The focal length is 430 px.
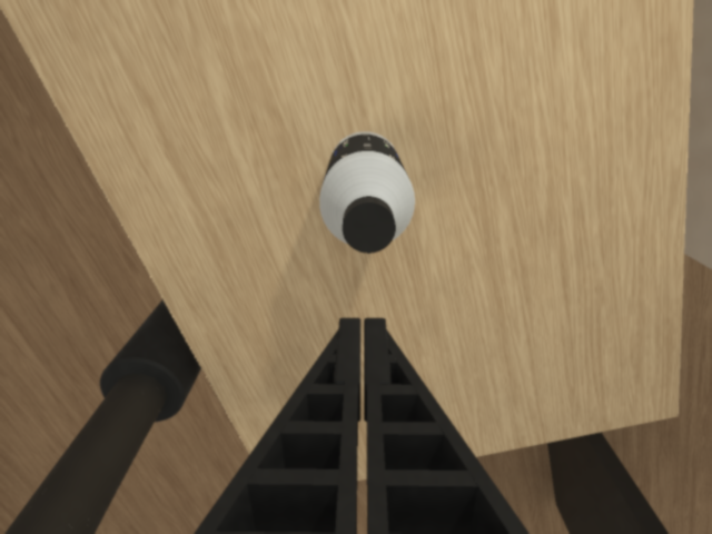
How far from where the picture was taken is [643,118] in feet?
1.18

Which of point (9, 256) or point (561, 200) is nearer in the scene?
point (561, 200)

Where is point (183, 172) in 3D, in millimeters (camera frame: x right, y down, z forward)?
(-153, -83, 379)

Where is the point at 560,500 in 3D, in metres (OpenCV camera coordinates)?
(0.857, 0.978, 1.795)

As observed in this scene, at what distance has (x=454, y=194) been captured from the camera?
1.268 feet

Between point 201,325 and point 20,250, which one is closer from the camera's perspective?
point 201,325

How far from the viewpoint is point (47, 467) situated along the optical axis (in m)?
1.83

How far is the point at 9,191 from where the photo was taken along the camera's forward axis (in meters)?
1.31

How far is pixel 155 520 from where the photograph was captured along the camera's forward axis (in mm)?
1971

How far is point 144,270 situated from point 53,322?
0.41 m

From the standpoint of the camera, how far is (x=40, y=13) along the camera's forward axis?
1.072ft

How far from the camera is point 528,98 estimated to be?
35.2 cm

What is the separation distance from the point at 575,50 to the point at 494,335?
27.0 cm

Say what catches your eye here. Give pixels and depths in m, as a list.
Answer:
- bottle [366, 193]: 0.249 m

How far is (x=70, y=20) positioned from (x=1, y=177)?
129.0cm

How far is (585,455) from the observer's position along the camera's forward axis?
1.26 metres

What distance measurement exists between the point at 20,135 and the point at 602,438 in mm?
1871

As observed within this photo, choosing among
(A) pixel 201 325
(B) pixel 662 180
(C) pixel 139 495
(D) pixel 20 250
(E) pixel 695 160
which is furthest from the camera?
(C) pixel 139 495
